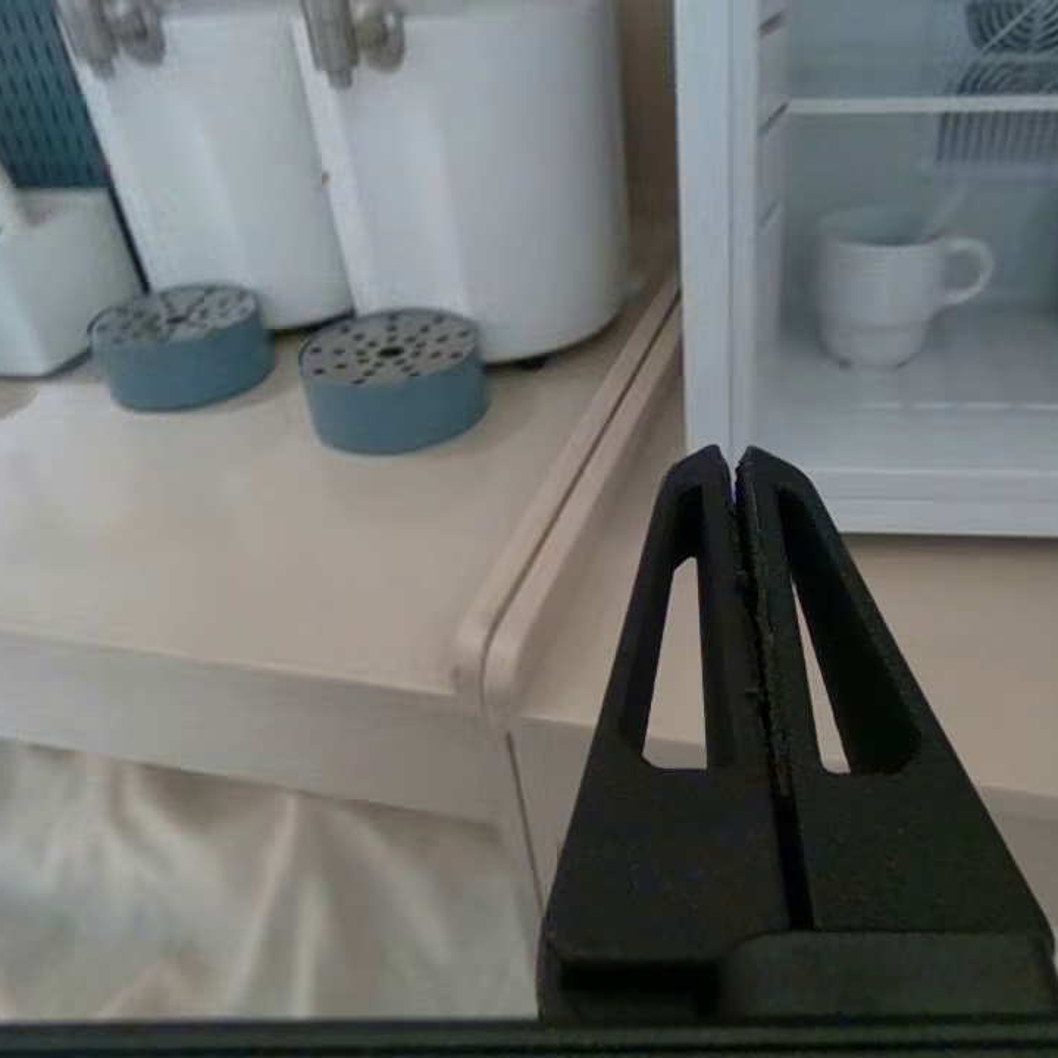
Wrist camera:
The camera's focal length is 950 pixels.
Would the cup appear on the right or left if this photo were shown unmirrored? Answer: right
Is the pixel column number of the cup higher than that of the image's centre column? Answer: yes
